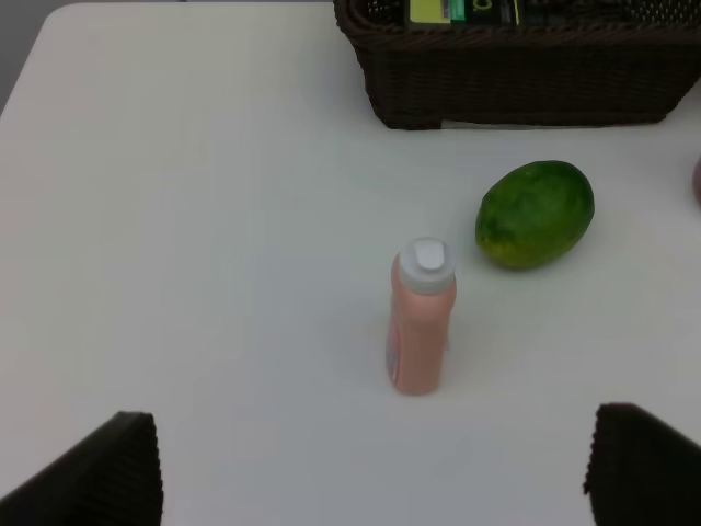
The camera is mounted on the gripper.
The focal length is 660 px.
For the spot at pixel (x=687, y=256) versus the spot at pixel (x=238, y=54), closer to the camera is the spot at pixel (x=687, y=256).
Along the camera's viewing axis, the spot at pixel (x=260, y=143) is 53.6 centimetres out.
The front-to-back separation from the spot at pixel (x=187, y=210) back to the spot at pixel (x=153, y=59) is 11.4 centimetres.
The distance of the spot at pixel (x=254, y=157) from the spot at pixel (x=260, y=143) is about 1.7 centimetres.
